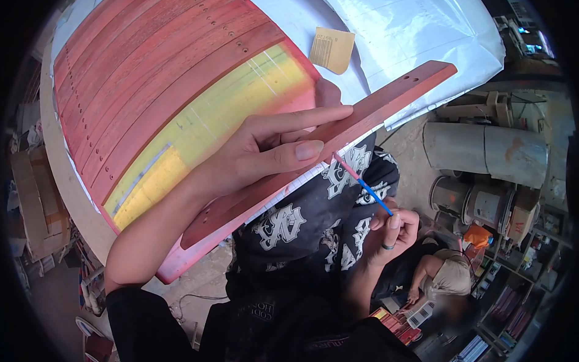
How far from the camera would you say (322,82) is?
0.719 feet

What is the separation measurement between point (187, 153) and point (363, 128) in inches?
8.13

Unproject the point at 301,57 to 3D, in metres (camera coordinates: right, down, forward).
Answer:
(0.017, -0.174, 0.225)

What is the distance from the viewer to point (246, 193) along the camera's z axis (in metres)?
0.172

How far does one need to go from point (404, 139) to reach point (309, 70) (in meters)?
1.153

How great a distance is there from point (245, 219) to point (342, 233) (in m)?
0.286

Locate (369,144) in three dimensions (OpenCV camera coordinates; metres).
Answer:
(0.153, -0.070, 0.334)

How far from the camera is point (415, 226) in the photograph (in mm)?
216

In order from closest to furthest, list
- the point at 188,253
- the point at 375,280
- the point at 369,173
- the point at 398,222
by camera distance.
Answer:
the point at 398,222, the point at 188,253, the point at 375,280, the point at 369,173

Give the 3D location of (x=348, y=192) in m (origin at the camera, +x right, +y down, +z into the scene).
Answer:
(0.116, 0.022, 0.358)

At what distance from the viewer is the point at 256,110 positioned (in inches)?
8.96

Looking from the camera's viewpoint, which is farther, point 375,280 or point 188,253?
point 375,280

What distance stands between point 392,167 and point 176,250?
1.892 ft

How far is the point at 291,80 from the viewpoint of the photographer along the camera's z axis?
0.752 feet

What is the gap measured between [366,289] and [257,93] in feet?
1.262

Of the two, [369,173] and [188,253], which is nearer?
[188,253]

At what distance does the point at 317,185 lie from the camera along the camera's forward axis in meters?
0.340

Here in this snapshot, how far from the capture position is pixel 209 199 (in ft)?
0.620

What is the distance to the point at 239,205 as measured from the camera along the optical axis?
17.3 centimetres

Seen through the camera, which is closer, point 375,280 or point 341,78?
point 341,78

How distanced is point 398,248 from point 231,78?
333mm

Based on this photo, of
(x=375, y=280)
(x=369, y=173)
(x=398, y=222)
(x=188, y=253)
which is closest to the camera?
(x=398, y=222)

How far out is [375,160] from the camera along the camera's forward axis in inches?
20.88
